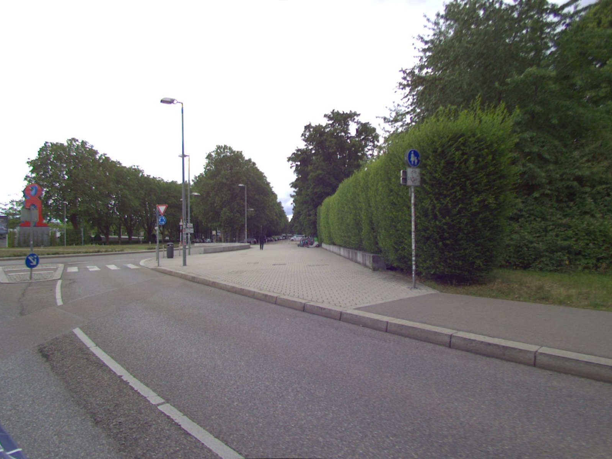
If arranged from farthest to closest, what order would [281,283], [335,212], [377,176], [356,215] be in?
[335,212] → [356,215] → [377,176] → [281,283]

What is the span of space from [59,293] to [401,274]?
9.03 metres

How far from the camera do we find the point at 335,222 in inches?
953

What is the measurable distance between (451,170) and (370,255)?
5.01m

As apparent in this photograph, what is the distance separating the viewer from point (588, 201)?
12707 millimetres

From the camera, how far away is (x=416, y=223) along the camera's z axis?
980 cm

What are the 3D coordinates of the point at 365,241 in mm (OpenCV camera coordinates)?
(2386, 478, 15617)

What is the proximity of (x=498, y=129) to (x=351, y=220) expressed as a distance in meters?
8.68

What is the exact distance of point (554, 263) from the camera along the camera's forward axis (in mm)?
11547

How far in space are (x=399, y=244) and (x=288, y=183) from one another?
133ft

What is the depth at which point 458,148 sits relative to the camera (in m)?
8.95

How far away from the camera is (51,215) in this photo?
2987 inches

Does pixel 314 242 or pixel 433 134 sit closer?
pixel 433 134

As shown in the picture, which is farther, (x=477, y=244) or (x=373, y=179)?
(x=373, y=179)

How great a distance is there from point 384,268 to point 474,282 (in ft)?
13.1

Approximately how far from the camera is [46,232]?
1733 inches

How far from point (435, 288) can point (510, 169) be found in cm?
323

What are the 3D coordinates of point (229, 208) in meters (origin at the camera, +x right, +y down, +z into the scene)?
(-15.80, -4.22, 77.66)

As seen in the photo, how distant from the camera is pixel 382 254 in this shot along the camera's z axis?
43.1 feet

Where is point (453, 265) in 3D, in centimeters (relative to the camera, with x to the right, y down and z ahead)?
(341, 81, 907)

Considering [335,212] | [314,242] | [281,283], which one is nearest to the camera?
[281,283]

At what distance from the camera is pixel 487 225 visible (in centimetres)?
906

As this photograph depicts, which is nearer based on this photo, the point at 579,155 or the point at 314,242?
the point at 579,155
